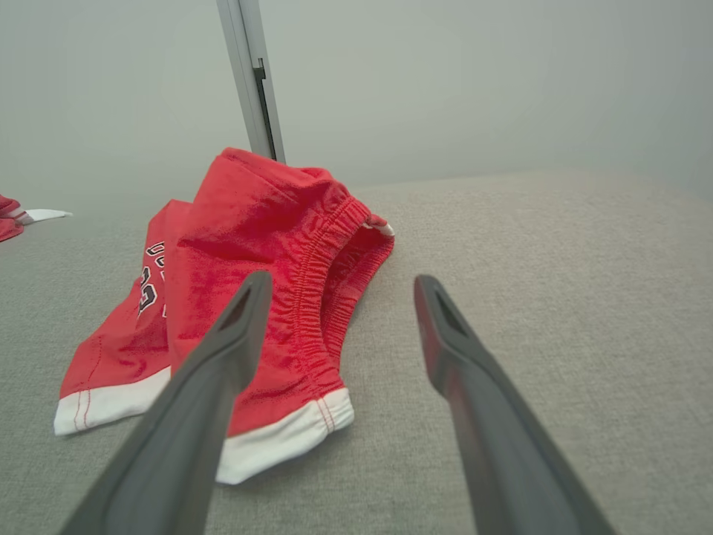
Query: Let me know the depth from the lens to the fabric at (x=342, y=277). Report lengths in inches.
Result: 9.8 in
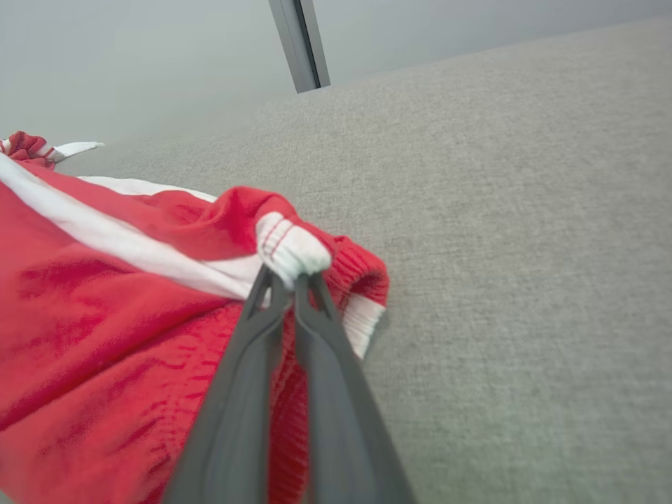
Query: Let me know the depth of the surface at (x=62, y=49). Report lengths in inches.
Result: 22.1 in
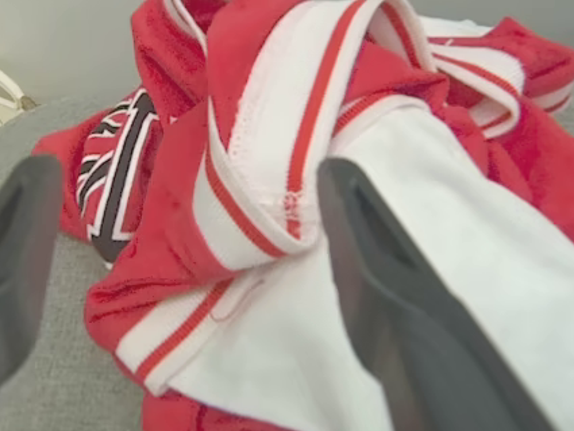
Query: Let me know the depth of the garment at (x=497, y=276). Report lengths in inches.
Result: 6.5 in
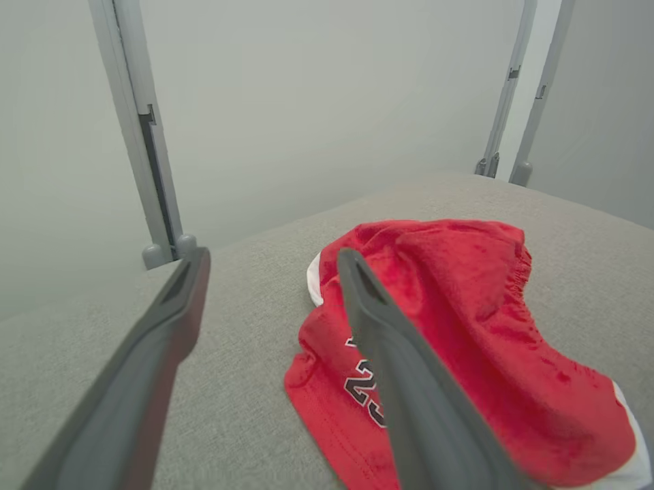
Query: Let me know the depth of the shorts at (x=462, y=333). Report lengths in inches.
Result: 8.2 in
